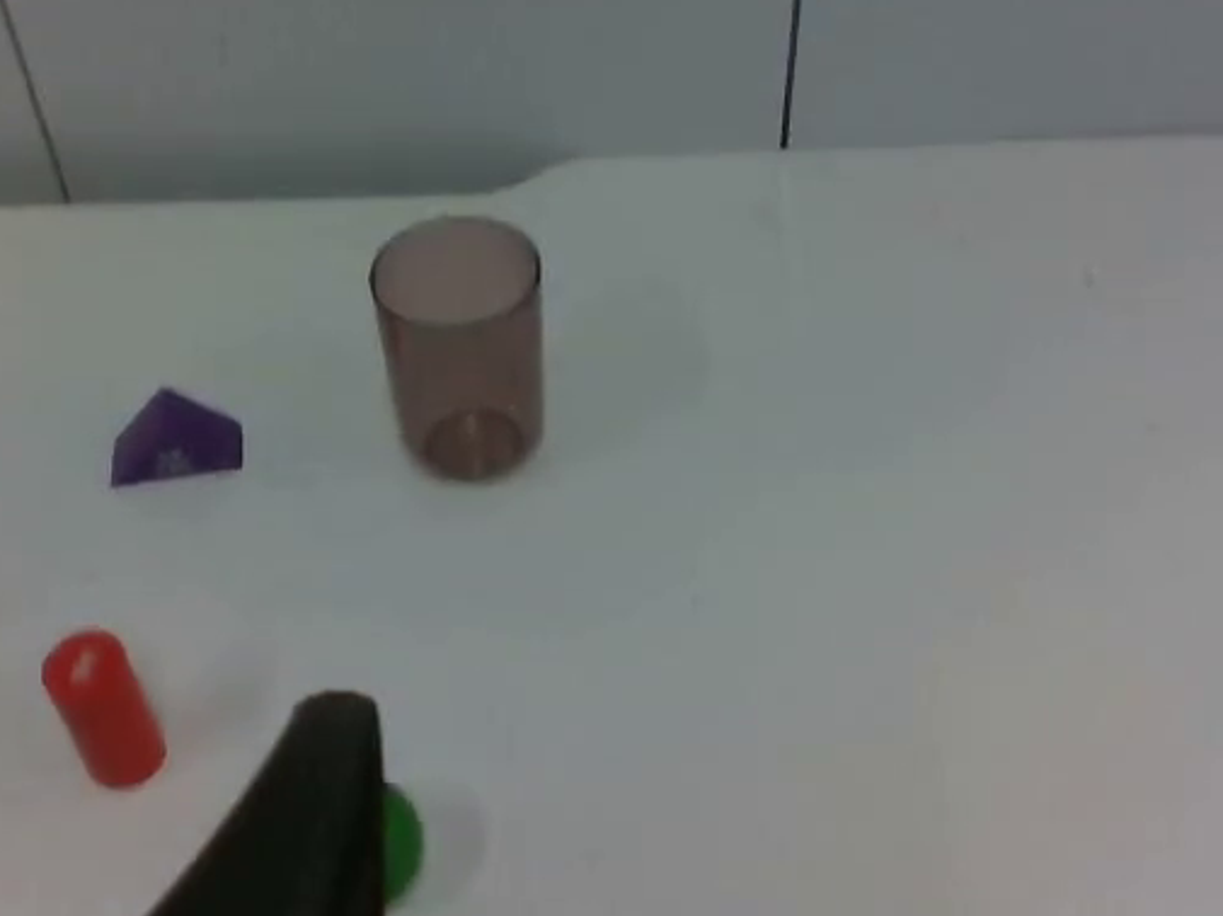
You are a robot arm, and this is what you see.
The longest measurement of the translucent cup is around 110 millimeters.
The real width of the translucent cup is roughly 63 millimeters.
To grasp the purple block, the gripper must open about 53 millimeters.
